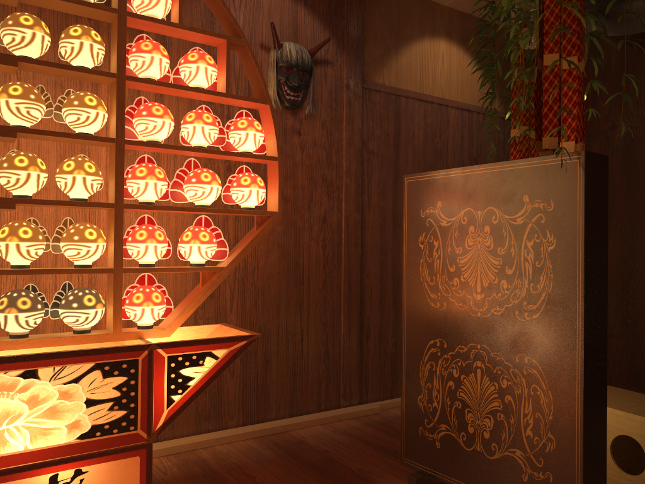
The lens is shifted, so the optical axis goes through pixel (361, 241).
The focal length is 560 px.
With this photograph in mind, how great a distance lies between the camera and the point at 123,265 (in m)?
2.49

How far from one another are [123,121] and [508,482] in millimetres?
1801

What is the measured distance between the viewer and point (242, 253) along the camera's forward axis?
2.15m

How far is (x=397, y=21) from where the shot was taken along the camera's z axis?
11.2 feet

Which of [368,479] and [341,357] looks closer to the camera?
[368,479]

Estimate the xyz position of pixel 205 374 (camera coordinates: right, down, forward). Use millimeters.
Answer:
(-542, 461, 1937)

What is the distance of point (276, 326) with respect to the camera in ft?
9.62

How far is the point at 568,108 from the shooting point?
1.75 metres

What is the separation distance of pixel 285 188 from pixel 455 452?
158cm

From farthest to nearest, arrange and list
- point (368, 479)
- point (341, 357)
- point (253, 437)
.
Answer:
point (341, 357), point (253, 437), point (368, 479)

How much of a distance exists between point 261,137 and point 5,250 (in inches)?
37.8

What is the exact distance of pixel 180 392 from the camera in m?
1.89

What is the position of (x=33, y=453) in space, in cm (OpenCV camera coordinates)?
(-96, 62, 163)

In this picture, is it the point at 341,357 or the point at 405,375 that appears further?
the point at 341,357

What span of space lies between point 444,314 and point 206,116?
3.82 ft

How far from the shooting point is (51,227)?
7.63ft

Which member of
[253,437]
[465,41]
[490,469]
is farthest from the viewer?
[465,41]

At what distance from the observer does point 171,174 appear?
2.61 metres

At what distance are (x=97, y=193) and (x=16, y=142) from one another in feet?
1.18

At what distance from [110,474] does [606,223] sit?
1768 millimetres

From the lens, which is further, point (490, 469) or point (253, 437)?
point (253, 437)

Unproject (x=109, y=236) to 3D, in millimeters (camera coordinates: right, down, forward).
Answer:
(-875, -21, 1936)

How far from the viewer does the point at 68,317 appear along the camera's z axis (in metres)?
1.82
